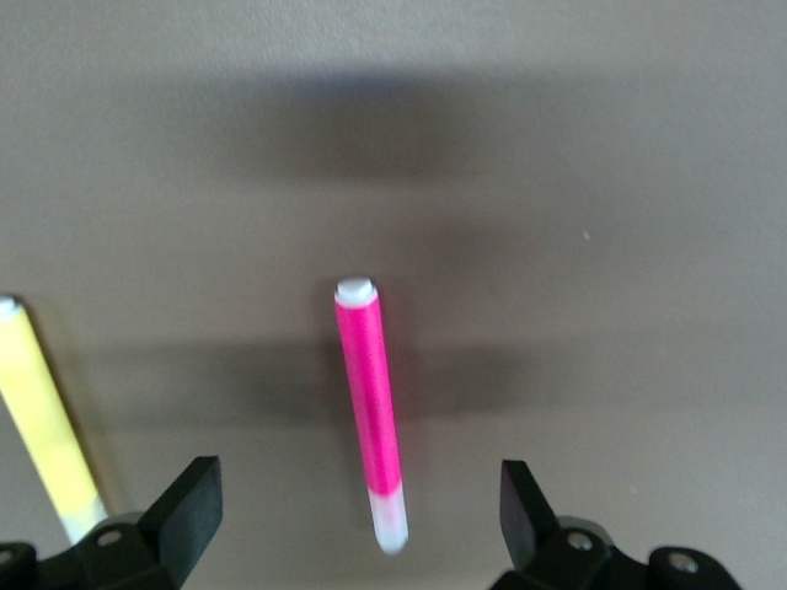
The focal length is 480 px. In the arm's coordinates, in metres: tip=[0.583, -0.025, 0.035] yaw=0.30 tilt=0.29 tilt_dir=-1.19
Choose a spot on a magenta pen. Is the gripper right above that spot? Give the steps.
Magenta pen: pixel (370, 407)
Spot straight below the gripper: (366, 418)
Offset right in the image ≈ 0.001 m
Offset up in the image ≈ 0.005 m
Image right, in the arm's axes = (cos(yaw), sin(yaw)) = (cos(0.30), sin(0.30)) = (0.955, 0.296)
Image up, in the arm's axes = (-sin(yaw), cos(yaw)) = (-0.296, 0.955)
Move = offset right × image right + offset up × image up = 0.001 × (0.955, 0.296) + 0.005 × (-0.296, 0.955) = (-0.001, 0.005) m
New position = tip + move = (0.583, -0.025) + (-0.001, 0.005) = (0.582, -0.020) m
Length of the move = √((-0.001)² + 0.005²) = 0.005 m
Lined up (within 0.02 m)? 0.005 < 0.02, so yes
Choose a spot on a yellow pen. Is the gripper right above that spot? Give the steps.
Yellow pen: pixel (43, 425)
Spot straight below the gripper: (366, 418)
Offset right in the image ≈ -0.128 m
Offset up in the image ≈ 0.000 m
Image right, in the arm's axes = (cos(yaw), sin(yaw)) = (cos(0.30), sin(0.30)) = (0.955, 0.296)
Image up, in the arm's axes = (-sin(yaw), cos(yaw)) = (-0.296, 0.955)
Move = offset right × image right + offset up × image up = -0.128 × (0.955, 0.296) + 0.000 × (-0.296, 0.955) = (-0.122, -0.038) m
New position = tip + move = (0.583, -0.025) + (-0.122, -0.038) = (0.461, -0.063) m
Length of the move = √((-0.122)² + (-0.038)²) = 0.128 m
Lined up (within 0.02 m)? 0.128 ≥ 0.02, so no
